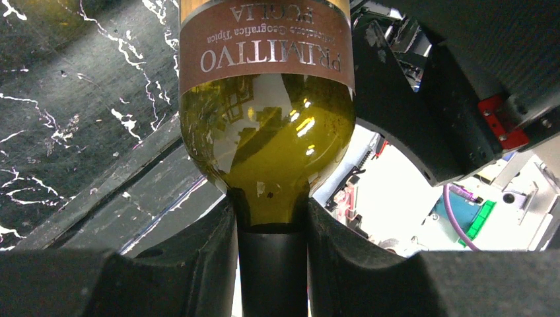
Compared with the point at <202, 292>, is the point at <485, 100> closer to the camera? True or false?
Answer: False.
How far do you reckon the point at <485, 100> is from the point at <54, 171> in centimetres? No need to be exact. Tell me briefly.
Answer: Roughly 28 cm.
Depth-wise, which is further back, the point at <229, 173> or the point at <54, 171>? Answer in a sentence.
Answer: The more distant is the point at <54, 171>.
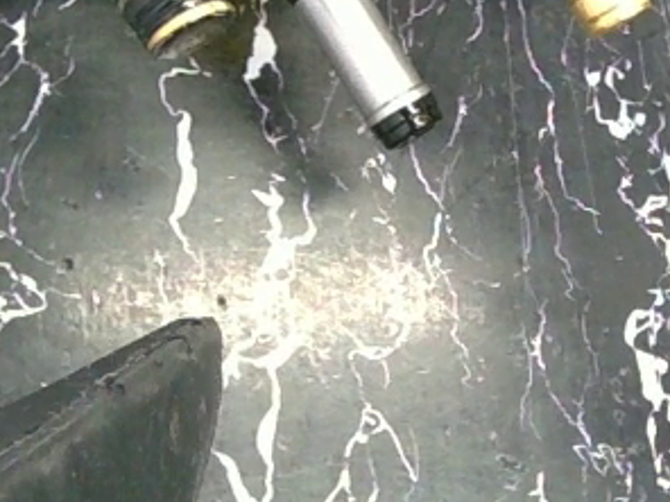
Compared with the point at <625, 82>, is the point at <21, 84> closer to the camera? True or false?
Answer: True.
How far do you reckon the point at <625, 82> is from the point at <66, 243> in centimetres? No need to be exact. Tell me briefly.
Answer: Roughly 29 cm.
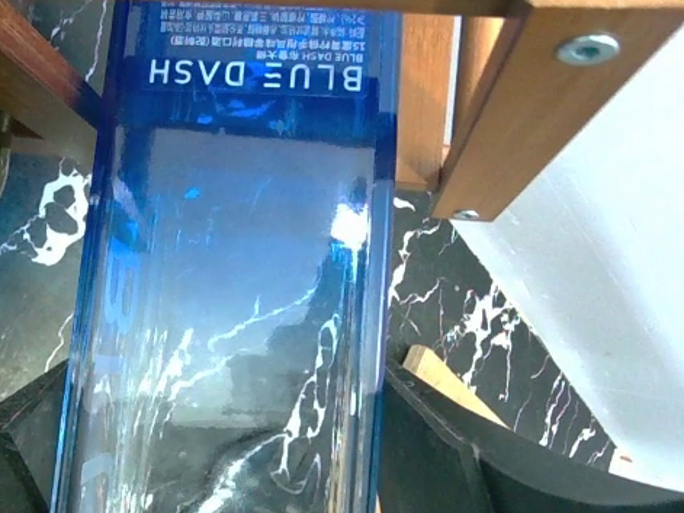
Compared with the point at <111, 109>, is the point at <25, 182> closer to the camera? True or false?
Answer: False.
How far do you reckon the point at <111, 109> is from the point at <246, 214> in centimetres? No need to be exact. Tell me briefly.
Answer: Roughly 4 cm.
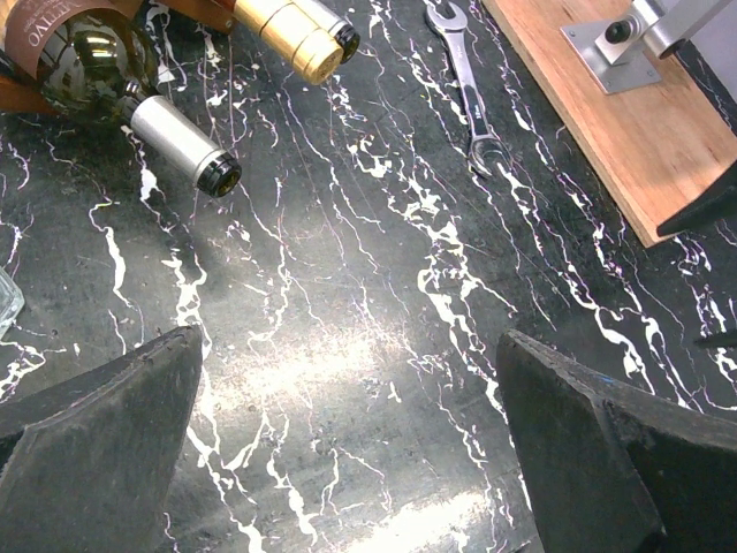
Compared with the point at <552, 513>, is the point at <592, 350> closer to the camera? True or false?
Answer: False.
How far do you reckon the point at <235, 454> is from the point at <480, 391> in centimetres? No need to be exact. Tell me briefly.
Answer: Roughly 19 cm.
